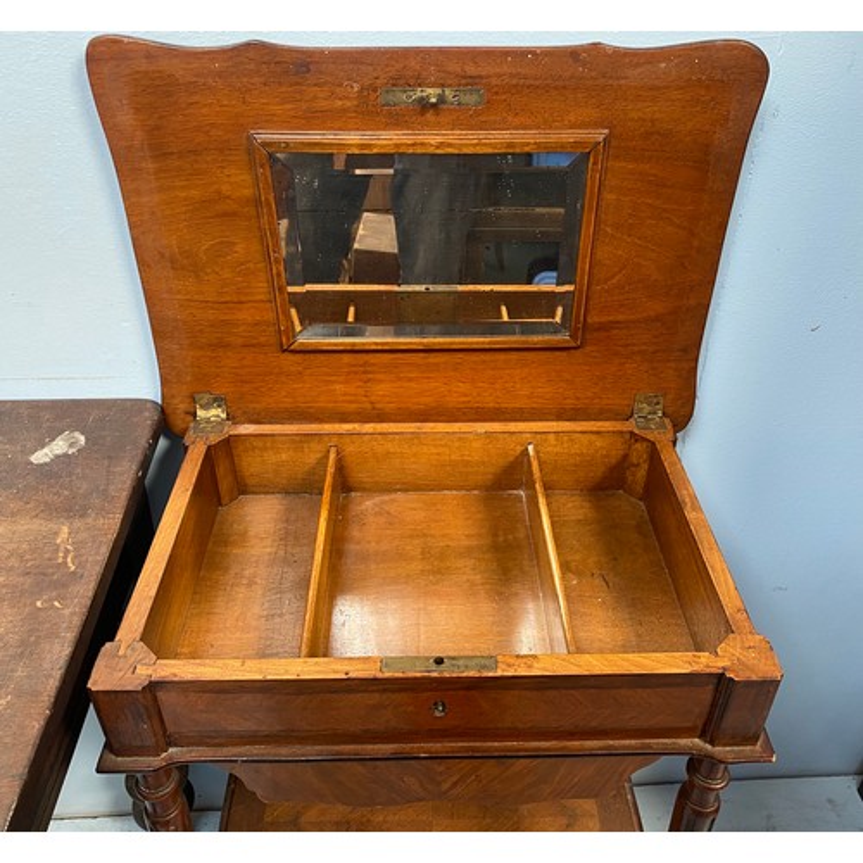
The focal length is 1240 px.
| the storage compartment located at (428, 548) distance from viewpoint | 42 inches |
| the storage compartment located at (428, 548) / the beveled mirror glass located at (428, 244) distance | 10 inches |
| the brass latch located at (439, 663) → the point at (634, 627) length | 8 inches |
